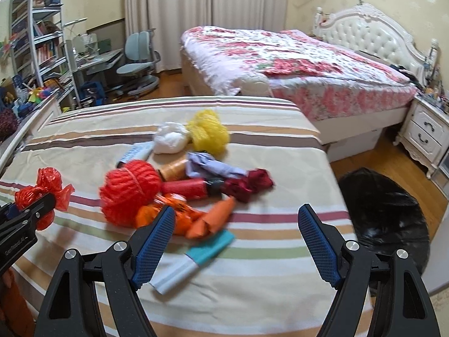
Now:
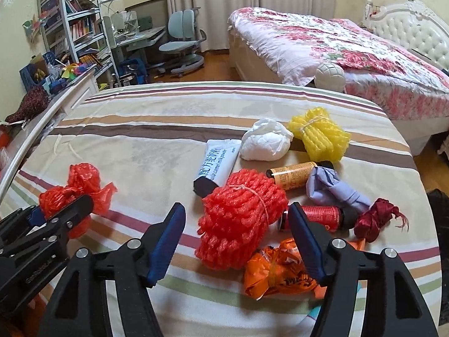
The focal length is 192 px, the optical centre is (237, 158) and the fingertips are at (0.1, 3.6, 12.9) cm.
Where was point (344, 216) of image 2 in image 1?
[210, 184]
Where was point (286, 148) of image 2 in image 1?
[184, 142]
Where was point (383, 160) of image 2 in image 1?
[279, 143]
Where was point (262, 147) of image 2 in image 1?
[163, 144]
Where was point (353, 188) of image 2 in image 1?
[232, 164]
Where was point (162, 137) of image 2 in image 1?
[105, 144]
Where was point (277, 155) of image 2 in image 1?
[176, 149]
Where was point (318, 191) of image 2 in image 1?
[196, 171]
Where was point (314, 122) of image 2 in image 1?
[198, 121]
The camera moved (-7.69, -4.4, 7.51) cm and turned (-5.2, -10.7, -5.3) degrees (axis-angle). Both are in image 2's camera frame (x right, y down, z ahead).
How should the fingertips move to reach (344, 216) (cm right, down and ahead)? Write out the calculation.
Match in image 1: (210, 184)
Lens distortion: too large to triangulate
Estimated depth ≈ 14.1 cm
Right of the camera ≈ 9.2 cm
Down from the camera ≈ 5.0 cm
Offset = (right, down, depth) - fingertips = (9.2, 5.0, 14.1) - (0.1, 3.6, 12.9) = (9.1, 1.4, 1.2) cm
Between the fingers? no
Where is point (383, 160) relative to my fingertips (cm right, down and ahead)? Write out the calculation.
Match in image 1: (279, 143)
Lens distortion: too large to triangulate
Estimated depth ≈ 20.7 cm
Right of the camera ≈ 20.1 cm
Down from the camera ≈ 0.3 cm
Offset = (right, down, depth) - fingertips = (20.1, 0.3, 20.7) - (0.1, 3.6, 12.9) = (20.0, -3.3, 7.8) cm
Between the fingers? no
